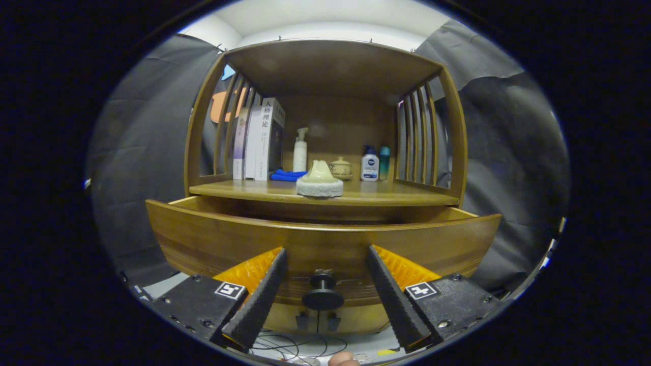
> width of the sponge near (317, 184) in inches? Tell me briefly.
The sponge near (317, 184) has a width of 2.2 inches.
